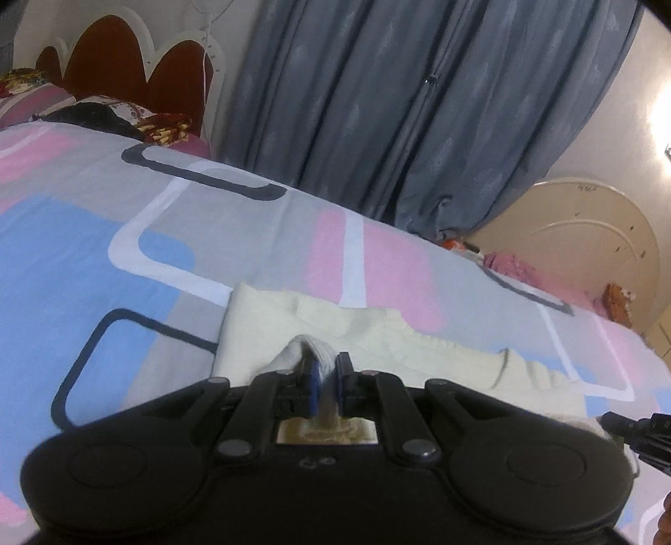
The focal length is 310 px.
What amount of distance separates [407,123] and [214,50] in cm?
83.0

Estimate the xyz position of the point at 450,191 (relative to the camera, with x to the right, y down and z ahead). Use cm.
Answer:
(47.4, -36.2, 111.9)

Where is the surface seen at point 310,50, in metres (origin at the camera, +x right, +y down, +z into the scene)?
(-0.064, -0.831, 0.879)

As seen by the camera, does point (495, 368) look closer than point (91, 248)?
No

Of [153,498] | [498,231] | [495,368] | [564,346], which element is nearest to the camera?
[153,498]

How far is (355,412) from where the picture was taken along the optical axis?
10.5 centimetres

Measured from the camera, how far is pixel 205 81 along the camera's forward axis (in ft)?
3.288

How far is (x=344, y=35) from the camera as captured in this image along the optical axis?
0.835 metres

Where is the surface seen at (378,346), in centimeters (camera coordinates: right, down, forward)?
(4.1, 5.1, 25.5)

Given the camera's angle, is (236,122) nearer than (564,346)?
No

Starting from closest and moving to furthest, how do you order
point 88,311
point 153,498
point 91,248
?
point 153,498 < point 88,311 < point 91,248

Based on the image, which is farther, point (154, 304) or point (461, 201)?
point (461, 201)

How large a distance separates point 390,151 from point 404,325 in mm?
1013

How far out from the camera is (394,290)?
329 millimetres

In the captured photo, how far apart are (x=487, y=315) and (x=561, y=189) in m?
1.231

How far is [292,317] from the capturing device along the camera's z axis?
23.9 cm

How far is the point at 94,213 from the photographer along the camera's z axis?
0.253m

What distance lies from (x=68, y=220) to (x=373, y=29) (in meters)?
1.107

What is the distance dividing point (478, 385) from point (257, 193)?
0.334 meters

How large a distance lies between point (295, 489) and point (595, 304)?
203.2 centimetres

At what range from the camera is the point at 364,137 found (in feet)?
3.624

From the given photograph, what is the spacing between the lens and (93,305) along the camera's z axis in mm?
190

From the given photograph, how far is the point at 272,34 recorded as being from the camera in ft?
2.821
